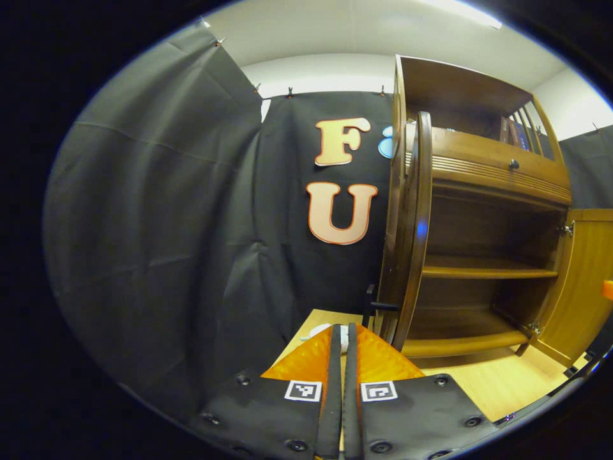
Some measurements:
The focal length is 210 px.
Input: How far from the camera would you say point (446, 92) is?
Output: 0.535 m.
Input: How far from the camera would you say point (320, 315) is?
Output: 0.931 m.
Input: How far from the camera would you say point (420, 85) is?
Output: 0.549 m.
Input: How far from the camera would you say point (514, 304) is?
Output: 0.423 m.
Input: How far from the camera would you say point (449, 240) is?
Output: 0.690 m.
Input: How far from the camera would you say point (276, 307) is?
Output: 1.054 m.
